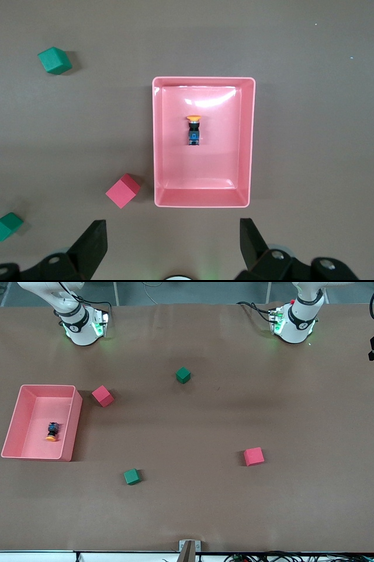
From where the camera is, is the point at [122, 227] the more distant one compared to the button at [193, 131]? Write 1 for yes and 0 for no.
1

From where the camera is, is the tray at [156, 146] the more distant one compared to the point at [169, 249]? Write 1 for yes and 0 for no.
0

Say how far the point at [122, 227] is from the tray at [156, 146]. I need it in millimetres. Use a full sentence.
The tray at [156, 146] lies at a distance from the point at [122, 227] of about 301 millimetres.

How far does the point at [183, 151] lie from the point of view of this shot in millimetres? Use a full sentence.
Looking through the camera, the point at [183, 151] is about 645 millimetres away.

Find the distance between the point at [140, 45] and the camera. I need it in millimetres. Use a full sentence.
The distance from the camera to the point at [140, 45] comes out to 602 millimetres.

How far off is the point at [183, 151] from the point at [169, 249] in millimetres? Use a full sentence.
The Euclidean distance from the point at [169, 249] to the point at [183, 151] measures 314 millimetres.

What's the depth of the point at [95, 11] in this frame in millimetres? Use a full sentence.
Measured from the camera, the point at [95, 11] is 590 millimetres away.

